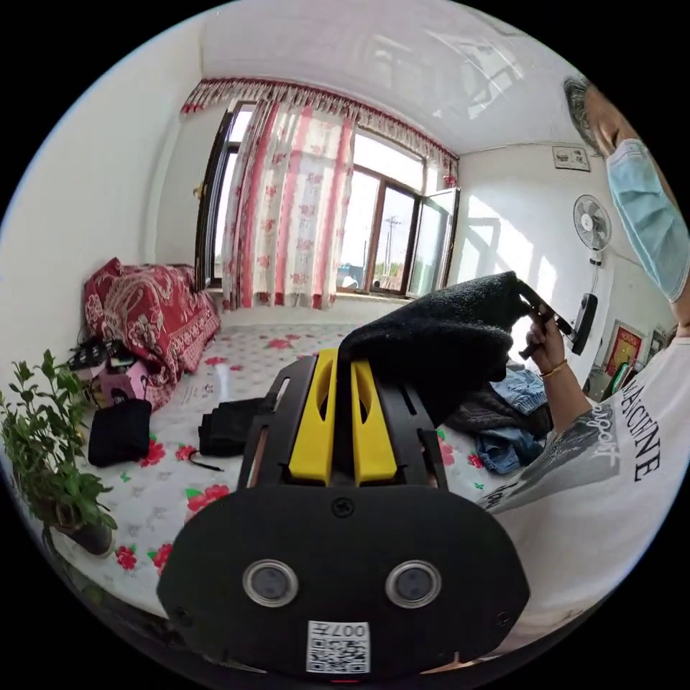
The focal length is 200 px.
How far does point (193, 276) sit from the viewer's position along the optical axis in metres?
1.347

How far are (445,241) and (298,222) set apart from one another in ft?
6.655

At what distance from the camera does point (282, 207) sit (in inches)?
63.43

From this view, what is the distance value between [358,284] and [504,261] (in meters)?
1.898

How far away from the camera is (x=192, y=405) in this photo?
800 mm

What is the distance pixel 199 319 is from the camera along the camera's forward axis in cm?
136.4

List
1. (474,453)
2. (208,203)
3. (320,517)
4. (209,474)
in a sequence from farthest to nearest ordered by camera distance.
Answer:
(208,203) > (474,453) > (209,474) > (320,517)

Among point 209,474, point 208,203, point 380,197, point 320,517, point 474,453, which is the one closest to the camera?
point 320,517

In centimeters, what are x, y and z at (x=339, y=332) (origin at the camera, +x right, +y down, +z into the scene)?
(-9.4, -20.4, 226.6)

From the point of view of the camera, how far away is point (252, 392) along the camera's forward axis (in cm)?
100.6

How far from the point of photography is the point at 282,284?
6.262 feet

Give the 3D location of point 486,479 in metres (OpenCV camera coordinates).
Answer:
(0.541, 0.503, 0.581)

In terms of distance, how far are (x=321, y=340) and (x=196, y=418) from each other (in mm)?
1343

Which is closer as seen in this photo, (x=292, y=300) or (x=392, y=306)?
(x=292, y=300)

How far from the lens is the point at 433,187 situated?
7.431 ft

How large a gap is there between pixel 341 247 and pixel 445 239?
158.6cm

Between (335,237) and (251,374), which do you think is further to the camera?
(335,237)

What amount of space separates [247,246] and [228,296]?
1.632ft

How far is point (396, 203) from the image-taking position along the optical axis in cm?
238.9

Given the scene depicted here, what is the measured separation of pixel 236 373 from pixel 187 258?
1.308m

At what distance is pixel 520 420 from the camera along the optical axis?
2.267 feet

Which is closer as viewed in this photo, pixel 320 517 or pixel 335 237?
pixel 320 517

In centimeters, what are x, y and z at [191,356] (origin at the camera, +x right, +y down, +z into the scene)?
(-105.0, 4.3, 111.6)
